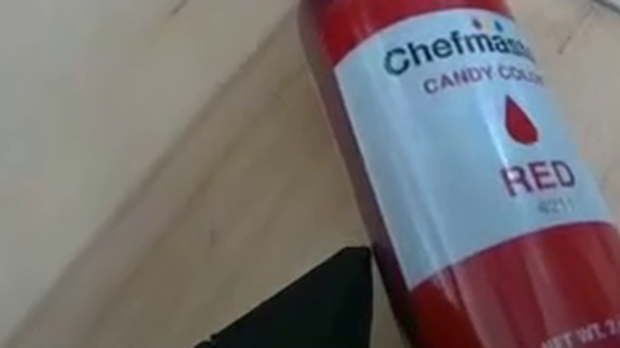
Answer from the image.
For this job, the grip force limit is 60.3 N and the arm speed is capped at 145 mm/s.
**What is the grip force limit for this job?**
60.3 N

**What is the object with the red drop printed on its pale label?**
It is a bottle of Chefmaster candy colour.

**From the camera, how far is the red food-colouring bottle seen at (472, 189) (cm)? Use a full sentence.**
The photo places the red food-colouring bottle seen at (472, 189) at a depth of 9.7 centimeters.

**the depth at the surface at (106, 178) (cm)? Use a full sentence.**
The surface at (106, 178) is at a depth of 13.8 centimeters.

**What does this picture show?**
It shows a red Chefmaster candy colour bottle on a light wooden surface, with a black gripper tip next to it.

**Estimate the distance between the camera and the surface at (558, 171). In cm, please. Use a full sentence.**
The depth of the surface at (558, 171) is 9.8 centimeters.

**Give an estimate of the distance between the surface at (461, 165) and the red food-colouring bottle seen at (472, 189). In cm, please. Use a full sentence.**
The 3D distance between the surface at (461, 165) and the red food-colouring bottle seen at (472, 189) comes to 0.4 centimeters.

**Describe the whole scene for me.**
A red bottle with a pale label reading Chefmaster lies at an angle on a light wooden surface. The label also shows a red drop and the word RED. A black, pointed piece, likely part of the gripper, reaches in from the bottom edge beside the bottle.

